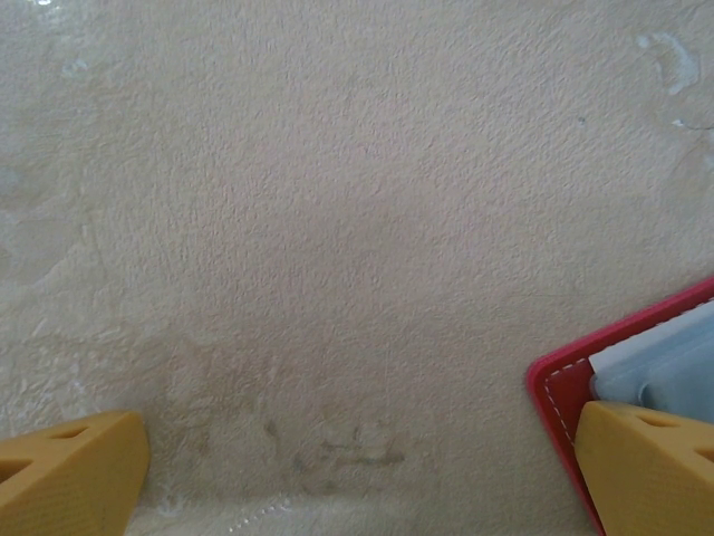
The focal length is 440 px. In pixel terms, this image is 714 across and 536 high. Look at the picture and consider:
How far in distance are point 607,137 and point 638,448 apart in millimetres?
62

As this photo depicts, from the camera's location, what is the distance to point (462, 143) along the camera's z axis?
0.302ft

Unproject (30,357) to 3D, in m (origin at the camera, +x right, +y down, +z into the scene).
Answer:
(-0.071, 0.020, 0.095)

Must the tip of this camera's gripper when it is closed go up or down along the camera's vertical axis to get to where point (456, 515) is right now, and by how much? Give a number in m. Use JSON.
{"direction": "down", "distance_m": 0.022}

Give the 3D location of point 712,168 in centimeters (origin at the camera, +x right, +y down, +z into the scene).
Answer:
(7.7, -2.1, 9.2)

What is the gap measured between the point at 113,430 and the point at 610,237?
0.358ft

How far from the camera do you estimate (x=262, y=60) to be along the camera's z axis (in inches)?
3.59

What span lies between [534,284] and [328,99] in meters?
0.059

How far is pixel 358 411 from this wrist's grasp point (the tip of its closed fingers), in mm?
3

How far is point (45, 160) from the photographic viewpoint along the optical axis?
0.303 ft

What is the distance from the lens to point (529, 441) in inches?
3.77

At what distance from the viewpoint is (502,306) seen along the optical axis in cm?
9.4

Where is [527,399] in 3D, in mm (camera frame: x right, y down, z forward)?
(38, 29, 95)

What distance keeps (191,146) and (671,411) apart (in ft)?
0.380

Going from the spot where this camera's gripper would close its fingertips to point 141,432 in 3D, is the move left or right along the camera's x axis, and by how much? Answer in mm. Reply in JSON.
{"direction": "left", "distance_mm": 46}

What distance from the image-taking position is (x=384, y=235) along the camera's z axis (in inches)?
3.67

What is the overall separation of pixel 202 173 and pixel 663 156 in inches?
3.89

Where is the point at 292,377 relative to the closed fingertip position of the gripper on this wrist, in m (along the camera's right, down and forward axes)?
(-0.014, -0.010, 0.001)

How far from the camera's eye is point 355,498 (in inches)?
3.80

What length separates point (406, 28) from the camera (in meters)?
0.091

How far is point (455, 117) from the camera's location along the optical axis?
92 millimetres

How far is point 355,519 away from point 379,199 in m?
0.071
